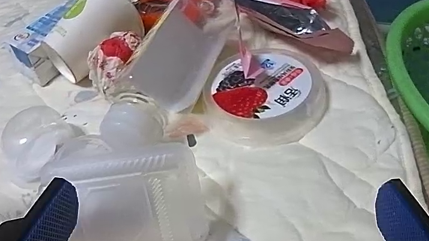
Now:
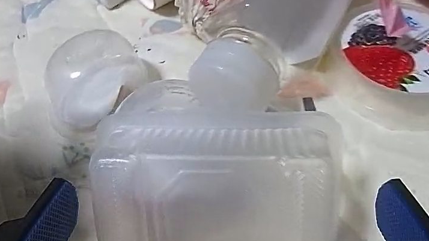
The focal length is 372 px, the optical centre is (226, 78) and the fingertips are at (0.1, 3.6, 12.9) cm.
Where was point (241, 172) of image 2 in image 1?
[124, 184]
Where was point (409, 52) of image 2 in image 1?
[263, 88]
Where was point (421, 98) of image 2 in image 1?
[274, 120]
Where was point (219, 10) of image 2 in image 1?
[118, 79]
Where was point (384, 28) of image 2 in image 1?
[243, 73]
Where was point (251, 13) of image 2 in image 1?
[137, 81]
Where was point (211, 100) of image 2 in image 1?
[117, 146]
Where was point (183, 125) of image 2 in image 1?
[93, 162]
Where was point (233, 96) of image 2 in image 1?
[127, 141]
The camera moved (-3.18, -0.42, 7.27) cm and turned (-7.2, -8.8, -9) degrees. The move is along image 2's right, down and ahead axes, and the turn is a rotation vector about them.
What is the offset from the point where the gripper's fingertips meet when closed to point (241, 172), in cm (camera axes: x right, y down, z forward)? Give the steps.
In image 1: (124, 184)
Lens distortion: too large to triangulate
Depth by eye ≈ 10.6 cm
Right of the camera = (x - centre x) · depth / focal length = (241 - 226) · 10.6 / 372 = 0.4 cm
Down from the camera = (y - centre y) · depth / focal length = (172 - 78) · 10.6 / 372 = 2.7 cm
Offset = (right, down, depth) - fingertips = (0.4, 2.7, 10.6) - (0.1, 3.6, 12.9) = (0.3, -0.9, -2.3) cm
Between the fingers? maybe
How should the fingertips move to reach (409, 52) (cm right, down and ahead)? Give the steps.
In image 1: (263, 88)
Lens distortion: too large to triangulate
Depth by eye ≈ 18.3 cm
Right of the camera ≈ 9.9 cm
Down from the camera ≈ -1.4 cm
Offset = (right, down, depth) - fingertips = (9.9, -1.4, 18.3) - (0.1, 3.6, 12.9) = (9.8, -5.0, 5.4) cm
Between the fingers? no
